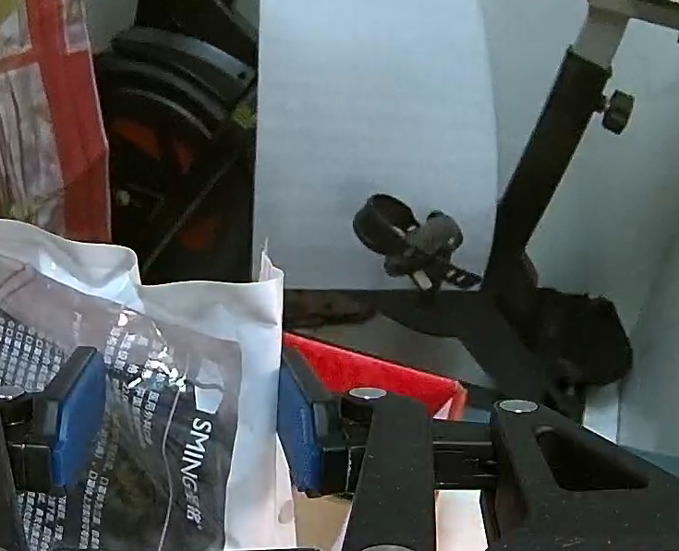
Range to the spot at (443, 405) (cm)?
The spot at (443, 405) sits about 35.5 cm away.
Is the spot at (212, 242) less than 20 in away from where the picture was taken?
No.
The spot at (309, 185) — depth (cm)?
Roughly 88.4 cm from the viewpoint.
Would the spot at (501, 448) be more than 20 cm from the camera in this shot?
No.
